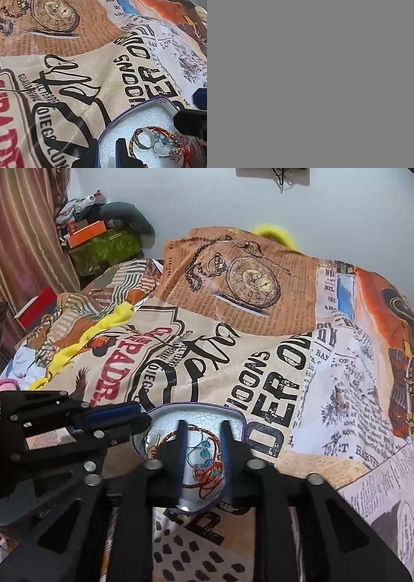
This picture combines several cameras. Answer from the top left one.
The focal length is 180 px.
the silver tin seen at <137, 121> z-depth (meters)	0.164
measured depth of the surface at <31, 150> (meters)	0.152
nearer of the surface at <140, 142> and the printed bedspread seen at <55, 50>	surface at <140, 142>
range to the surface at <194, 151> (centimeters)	14.4
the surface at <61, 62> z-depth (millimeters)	338
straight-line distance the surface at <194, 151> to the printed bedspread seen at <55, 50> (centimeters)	30.2
